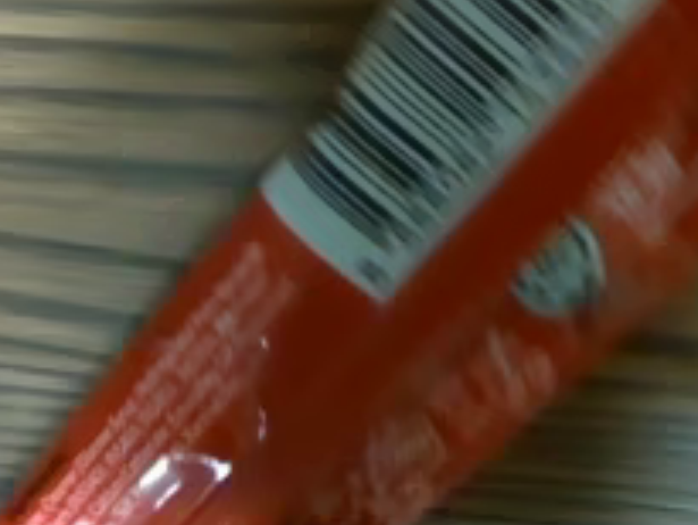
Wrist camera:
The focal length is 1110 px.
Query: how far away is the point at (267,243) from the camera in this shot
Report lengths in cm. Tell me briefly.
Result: Depth: 10.1cm.
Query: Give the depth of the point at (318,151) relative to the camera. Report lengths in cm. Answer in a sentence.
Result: I'd say 9.8cm.
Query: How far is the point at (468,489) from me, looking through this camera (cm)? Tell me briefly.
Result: Looks like 10.7cm.
